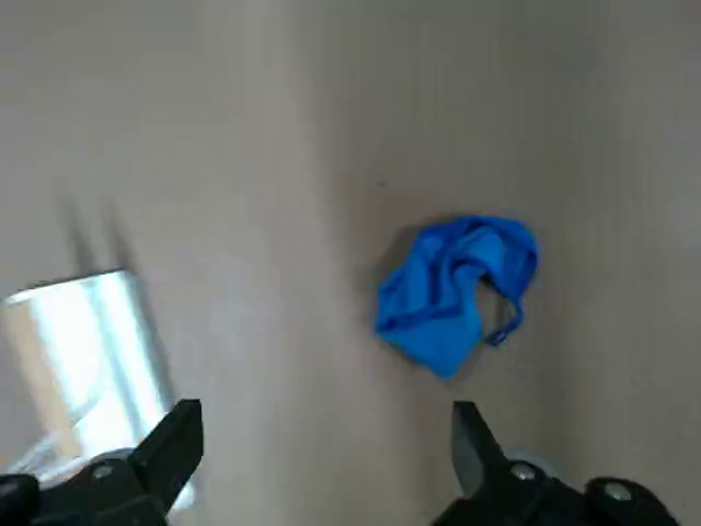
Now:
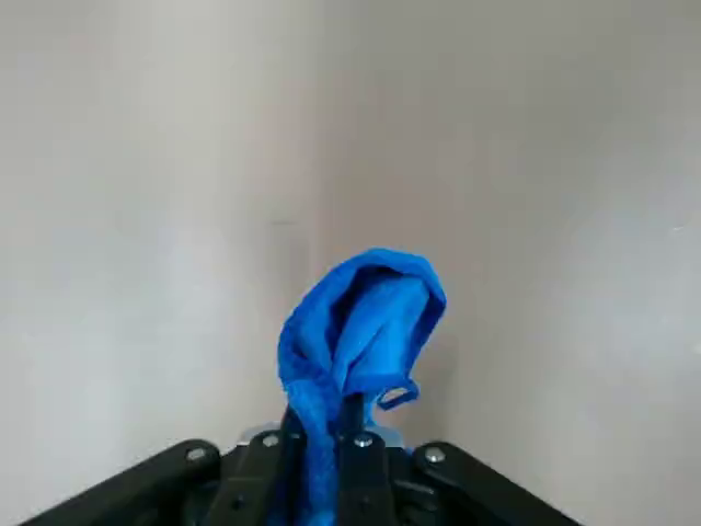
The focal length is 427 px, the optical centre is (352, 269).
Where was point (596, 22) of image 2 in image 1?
out of view
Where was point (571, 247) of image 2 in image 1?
[591, 153]
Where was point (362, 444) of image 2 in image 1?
on the gripper
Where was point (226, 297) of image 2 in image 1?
[341, 255]
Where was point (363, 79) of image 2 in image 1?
[407, 65]
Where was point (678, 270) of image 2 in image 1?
[679, 150]
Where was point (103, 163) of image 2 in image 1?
[229, 177]
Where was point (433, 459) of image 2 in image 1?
on the gripper
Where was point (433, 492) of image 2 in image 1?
on the gripper
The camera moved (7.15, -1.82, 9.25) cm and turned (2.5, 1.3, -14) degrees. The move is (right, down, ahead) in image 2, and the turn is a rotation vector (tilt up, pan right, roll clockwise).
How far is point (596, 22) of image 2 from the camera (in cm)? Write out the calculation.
Same point in image 1: out of view, so can't triangulate
Depth by eye ~ 28.0 cm
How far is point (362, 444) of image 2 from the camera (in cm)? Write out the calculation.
Same point in image 1: it moves with the camera, so can't triangulate
Depth by eye ~ 10.8 cm
